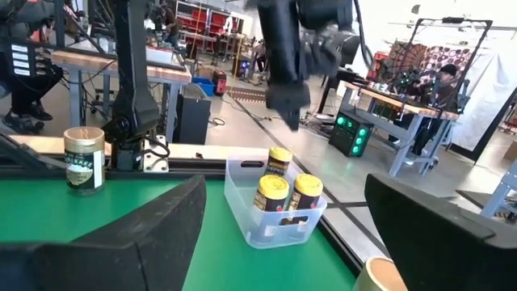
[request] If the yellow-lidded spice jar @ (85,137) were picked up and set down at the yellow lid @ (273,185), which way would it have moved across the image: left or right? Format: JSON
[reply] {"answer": "right"}
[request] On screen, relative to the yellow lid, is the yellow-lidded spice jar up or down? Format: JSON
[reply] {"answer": "up"}
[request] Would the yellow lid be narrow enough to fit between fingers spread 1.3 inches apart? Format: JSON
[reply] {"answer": false}
